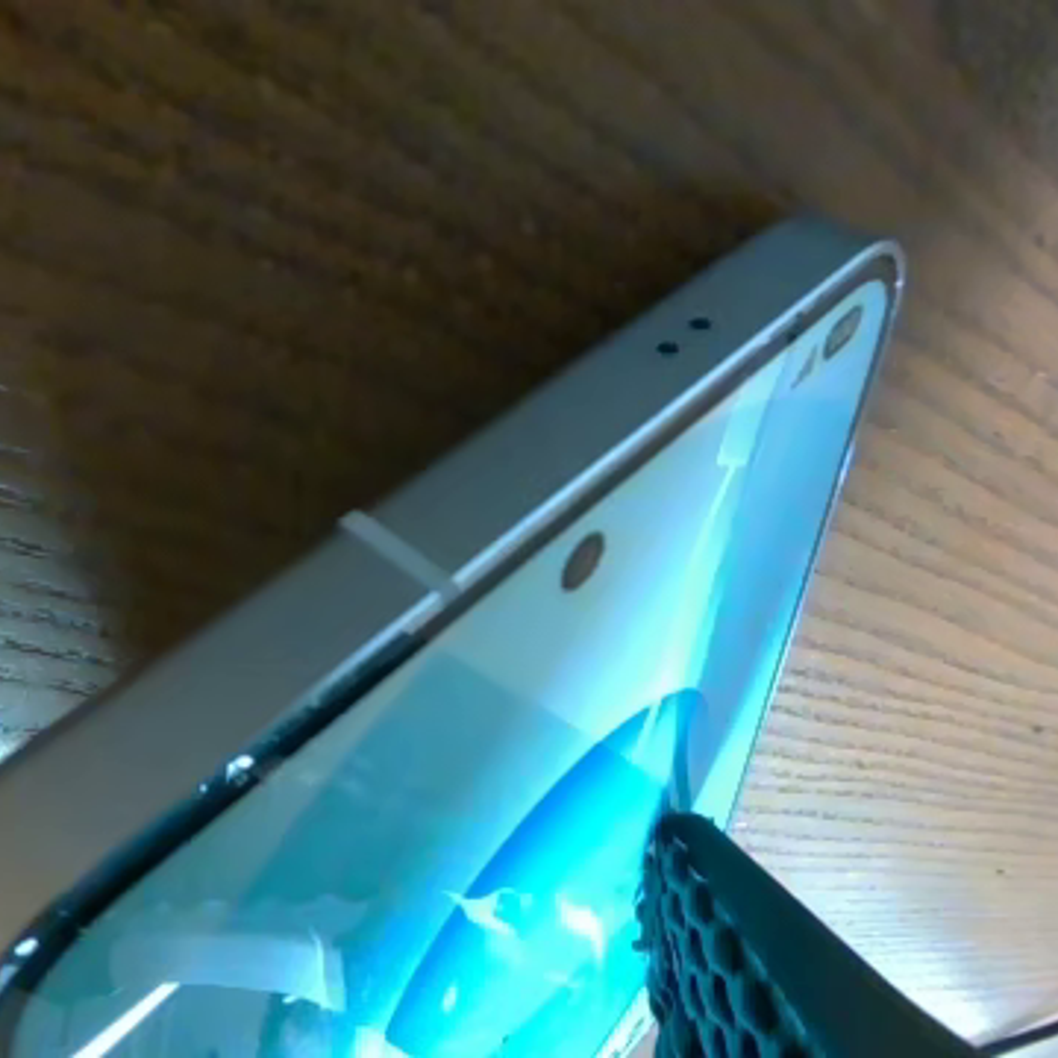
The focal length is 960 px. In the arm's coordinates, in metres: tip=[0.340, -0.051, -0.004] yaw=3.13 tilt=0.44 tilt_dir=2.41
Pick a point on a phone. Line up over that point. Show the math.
Phone: at (298, 856)
Going straight down, the gripper lands at: (424, 867)
Gap right in the picture ≈ -0.013 m
Gap up in the picture ≈ 0.030 m
Picture right, in the arm's axes = (cos(yaw), sin(yaw)) = (cos(3.13), sin(3.13)) = (-1.000, 0.012)
Picture up, in the arm's axes = (-sin(yaw), cos(yaw)) = (-0.012, -1.000)
Move = gap right × picture right + gap up × picture up = -0.013 × (-1.000, 0.012) + 0.030 × (-0.012, -1.000) = (0.013, -0.030) m
New position = tip + move = (0.340, -0.051) + (0.013, -0.030) = (0.353, -0.081) m
Length of the move = √(0.013² + (-0.030)²) = 0.033 m
Lined up before the move (within 0.02 m)? 0.033 ≥ 0.02, so no
